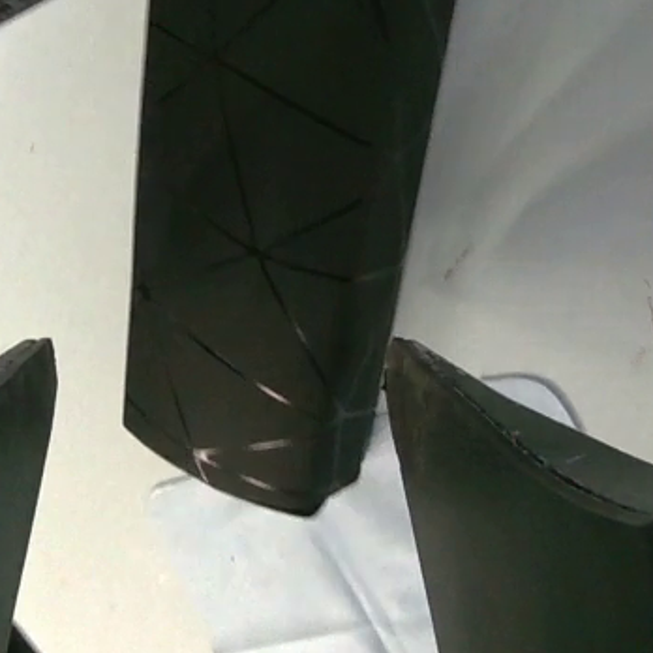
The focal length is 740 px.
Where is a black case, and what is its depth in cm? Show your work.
Pixel: (291, 154)
Endpoints: (141, 118), (421, 172)
Apparent size = sqrt((421 - 141)^2 + (172 - 118)^2) = 285 px
Real size: about 5.8 cm
Depth = focal length * real size / apparent size = 740 * 5.8 / 285 = 15.1 cm
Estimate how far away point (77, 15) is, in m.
0.202
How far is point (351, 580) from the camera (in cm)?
20.1
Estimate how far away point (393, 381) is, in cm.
14.5
